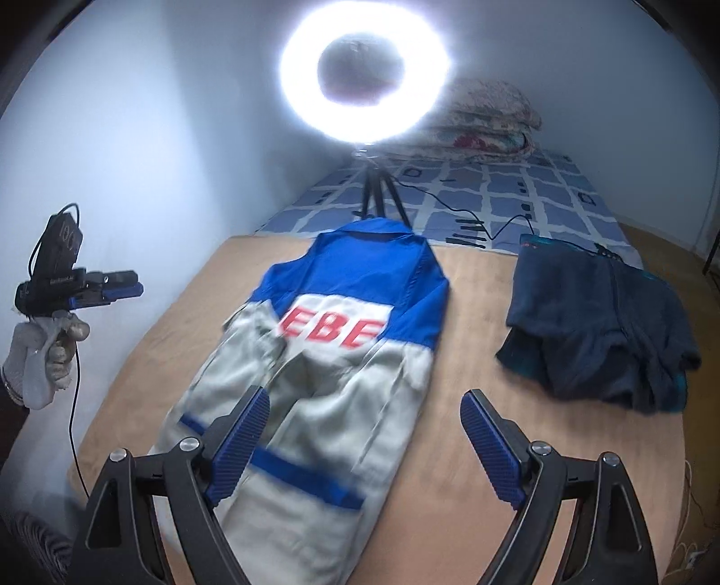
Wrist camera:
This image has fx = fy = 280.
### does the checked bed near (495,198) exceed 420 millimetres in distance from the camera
Yes.

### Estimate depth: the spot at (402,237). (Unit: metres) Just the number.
0.462

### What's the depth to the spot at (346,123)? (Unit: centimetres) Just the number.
40.9

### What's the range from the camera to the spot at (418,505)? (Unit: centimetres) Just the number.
20.7

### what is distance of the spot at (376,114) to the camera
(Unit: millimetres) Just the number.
400

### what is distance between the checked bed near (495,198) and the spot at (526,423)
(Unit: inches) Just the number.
22.6

